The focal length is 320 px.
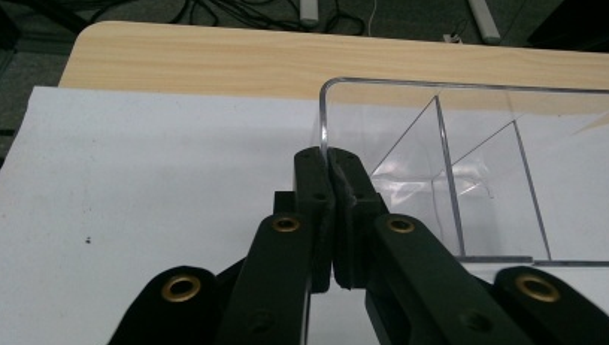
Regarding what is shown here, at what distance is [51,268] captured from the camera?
0.168 meters

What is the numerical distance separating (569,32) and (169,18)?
140.1cm

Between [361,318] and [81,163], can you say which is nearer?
[361,318]

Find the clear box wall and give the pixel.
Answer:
(323, 121)

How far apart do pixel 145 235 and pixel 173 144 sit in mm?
62

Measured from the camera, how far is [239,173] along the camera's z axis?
0.679 ft

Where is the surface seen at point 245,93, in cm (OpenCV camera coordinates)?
(-4.8, -6.4, 26.1)

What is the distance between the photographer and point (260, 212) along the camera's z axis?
19.7cm

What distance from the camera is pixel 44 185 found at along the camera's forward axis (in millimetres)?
187

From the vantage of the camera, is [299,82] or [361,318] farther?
[299,82]

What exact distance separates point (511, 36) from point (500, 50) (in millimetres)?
1263

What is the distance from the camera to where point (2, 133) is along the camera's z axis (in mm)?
875

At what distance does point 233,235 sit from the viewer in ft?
0.619

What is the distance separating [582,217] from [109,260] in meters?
0.302

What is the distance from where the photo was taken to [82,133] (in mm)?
206

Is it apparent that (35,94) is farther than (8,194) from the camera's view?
Yes

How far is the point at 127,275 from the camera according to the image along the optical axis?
171 millimetres

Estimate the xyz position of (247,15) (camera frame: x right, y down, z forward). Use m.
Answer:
(-0.215, -0.586, 1.201)
